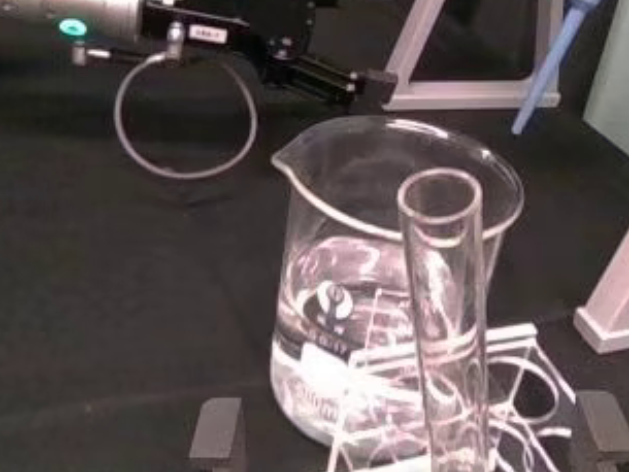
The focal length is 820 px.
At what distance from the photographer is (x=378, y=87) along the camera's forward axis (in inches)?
18.15

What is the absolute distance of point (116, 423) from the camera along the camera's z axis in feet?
1.16

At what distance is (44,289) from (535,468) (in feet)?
0.82

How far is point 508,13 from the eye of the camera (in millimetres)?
1002

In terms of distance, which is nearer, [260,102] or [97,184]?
[97,184]

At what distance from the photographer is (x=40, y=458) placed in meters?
0.34

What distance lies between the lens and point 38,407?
357 mm

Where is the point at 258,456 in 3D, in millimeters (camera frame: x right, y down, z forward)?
(-23, 92, 351)

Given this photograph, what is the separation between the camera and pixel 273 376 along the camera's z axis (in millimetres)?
367

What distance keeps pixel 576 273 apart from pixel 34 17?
0.35 metres

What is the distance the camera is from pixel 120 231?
461 millimetres

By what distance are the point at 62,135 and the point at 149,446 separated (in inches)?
10.32

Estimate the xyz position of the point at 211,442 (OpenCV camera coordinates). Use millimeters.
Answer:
(-19, 38, 156)

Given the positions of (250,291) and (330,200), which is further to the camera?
(250,291)

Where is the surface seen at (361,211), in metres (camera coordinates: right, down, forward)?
(0.022, -0.012, 0.368)

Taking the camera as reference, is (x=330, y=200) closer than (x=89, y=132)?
Yes

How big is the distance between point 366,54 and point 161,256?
348 millimetres

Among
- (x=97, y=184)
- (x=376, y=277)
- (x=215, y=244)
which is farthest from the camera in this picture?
(x=97, y=184)

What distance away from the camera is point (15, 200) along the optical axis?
471mm

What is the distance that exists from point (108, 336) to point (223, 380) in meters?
0.06

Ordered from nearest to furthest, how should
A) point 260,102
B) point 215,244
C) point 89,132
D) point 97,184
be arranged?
point 215,244, point 97,184, point 89,132, point 260,102

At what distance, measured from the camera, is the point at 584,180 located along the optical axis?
589mm

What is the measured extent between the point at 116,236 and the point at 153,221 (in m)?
0.02
